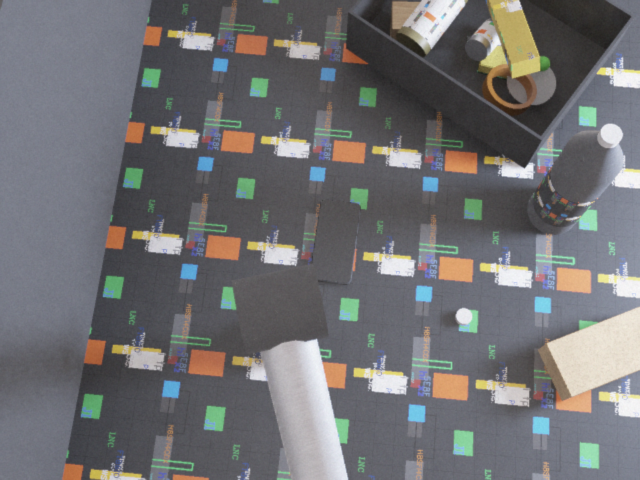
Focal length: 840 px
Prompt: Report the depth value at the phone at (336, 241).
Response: roughly 1.44 meters

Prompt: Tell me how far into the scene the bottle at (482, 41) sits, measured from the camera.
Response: roughly 1.45 meters

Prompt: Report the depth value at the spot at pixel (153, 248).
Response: roughly 1.45 meters

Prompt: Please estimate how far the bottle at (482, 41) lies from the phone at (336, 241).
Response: roughly 0.43 meters

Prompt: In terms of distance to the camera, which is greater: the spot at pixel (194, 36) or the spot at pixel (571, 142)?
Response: the spot at pixel (194, 36)

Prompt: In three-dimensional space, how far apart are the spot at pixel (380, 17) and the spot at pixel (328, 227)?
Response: roughly 0.43 meters

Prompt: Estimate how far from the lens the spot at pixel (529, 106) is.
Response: roughly 1.47 meters

